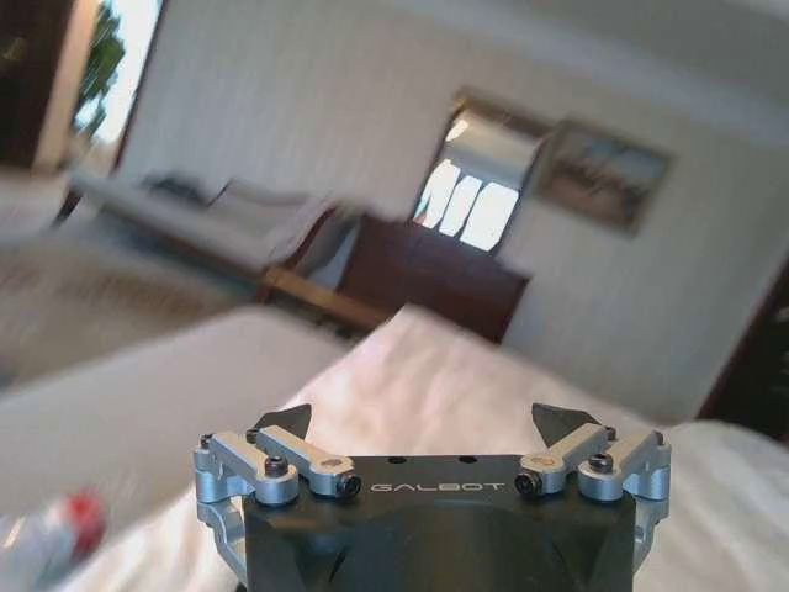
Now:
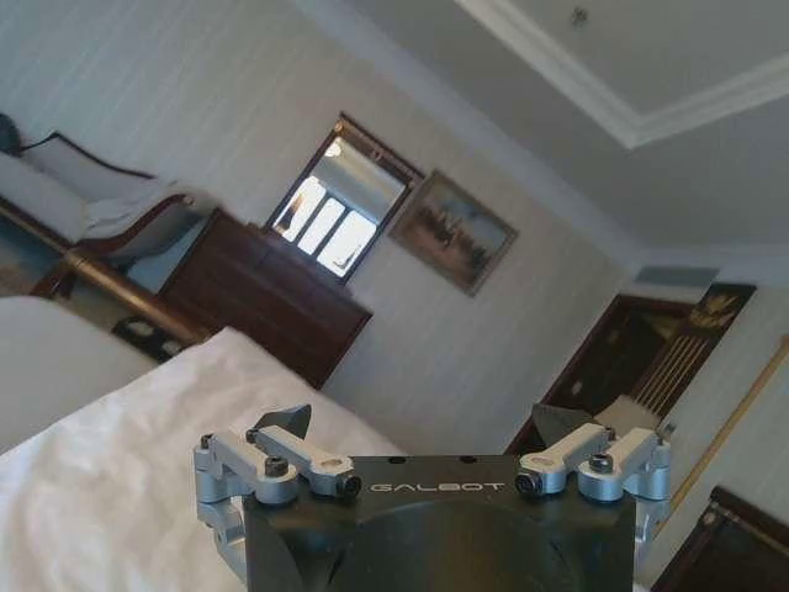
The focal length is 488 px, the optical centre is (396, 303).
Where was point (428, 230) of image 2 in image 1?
[570, 181]
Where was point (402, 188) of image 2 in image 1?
[534, 146]
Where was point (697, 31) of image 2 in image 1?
out of view
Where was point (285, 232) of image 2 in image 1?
[425, 221]
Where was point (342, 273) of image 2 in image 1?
[490, 245]
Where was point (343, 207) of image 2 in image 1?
[480, 182]
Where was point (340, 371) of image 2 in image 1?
[509, 341]
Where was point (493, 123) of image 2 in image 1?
[620, 49]
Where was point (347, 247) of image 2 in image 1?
[490, 219]
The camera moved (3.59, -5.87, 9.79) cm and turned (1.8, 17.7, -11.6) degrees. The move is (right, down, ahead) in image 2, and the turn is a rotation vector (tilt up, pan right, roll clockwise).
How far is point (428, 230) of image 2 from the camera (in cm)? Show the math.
Match in image 1: (570, 181)
Lens distortion: small
With the camera's turn undone = (570, 181) rotated by (-1.8, -17.7, 11.6) degrees = (430, 225)
Shift in y = 225 - 230 = -5 px, too small to triangulate
Depth by eye ≈ 359.9 cm
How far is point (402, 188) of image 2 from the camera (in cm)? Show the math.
Match in image 1: (534, 146)
Lens distortion: small
With the camera's turn undone = (534, 146) rotated by (-1.8, -17.7, 11.6) degrees = (406, 184)
Shift in x = 406 - 402 = 4 px, too small to triangulate
Depth by eye ≈ 352.4 cm
